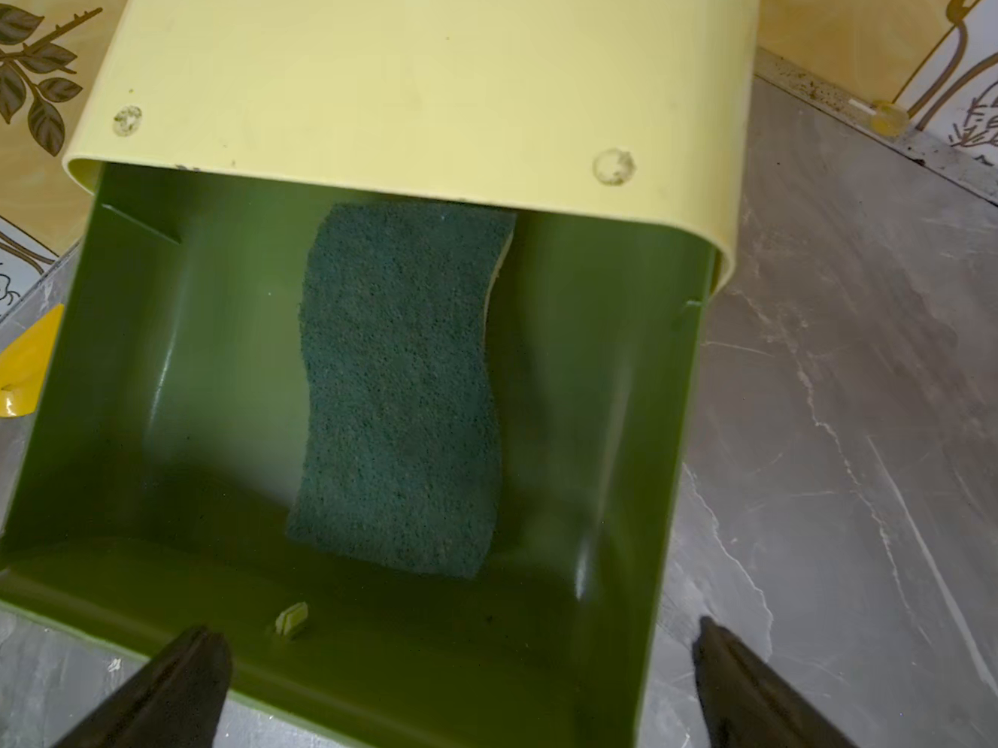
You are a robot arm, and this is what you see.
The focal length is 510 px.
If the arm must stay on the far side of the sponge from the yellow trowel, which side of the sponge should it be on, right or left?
right

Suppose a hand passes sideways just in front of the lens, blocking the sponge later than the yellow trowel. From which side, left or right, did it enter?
left

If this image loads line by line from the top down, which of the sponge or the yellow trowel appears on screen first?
the yellow trowel

